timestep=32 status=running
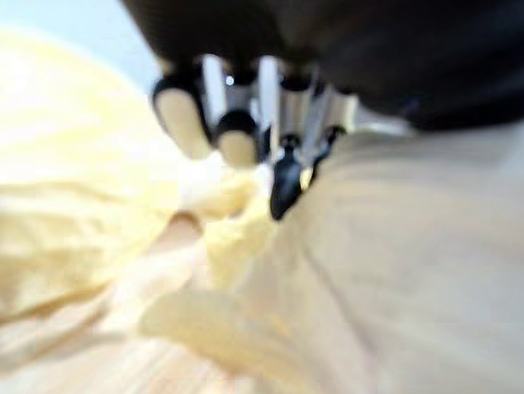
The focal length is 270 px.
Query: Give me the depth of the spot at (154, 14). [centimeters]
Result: 6.6 cm
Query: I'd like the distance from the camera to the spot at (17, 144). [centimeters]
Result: 14.9 cm
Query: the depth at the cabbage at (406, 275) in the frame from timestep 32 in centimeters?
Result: 6.8 cm
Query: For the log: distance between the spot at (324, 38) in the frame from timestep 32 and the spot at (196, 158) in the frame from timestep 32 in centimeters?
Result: 6.6 cm
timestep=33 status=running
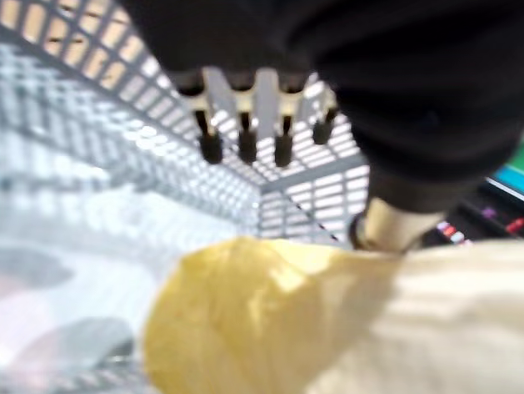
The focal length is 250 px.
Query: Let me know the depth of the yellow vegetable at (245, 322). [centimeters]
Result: 14.4 cm
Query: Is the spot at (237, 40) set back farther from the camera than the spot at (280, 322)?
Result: No
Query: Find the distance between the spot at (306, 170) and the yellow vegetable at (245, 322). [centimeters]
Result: 22.6 cm
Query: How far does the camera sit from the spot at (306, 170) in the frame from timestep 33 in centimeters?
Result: 33.0 cm
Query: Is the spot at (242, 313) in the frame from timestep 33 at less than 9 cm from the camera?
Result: No
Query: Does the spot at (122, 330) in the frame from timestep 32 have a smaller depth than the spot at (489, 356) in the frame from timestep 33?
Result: No
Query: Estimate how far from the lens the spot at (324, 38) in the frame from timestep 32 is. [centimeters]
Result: 5.9 cm
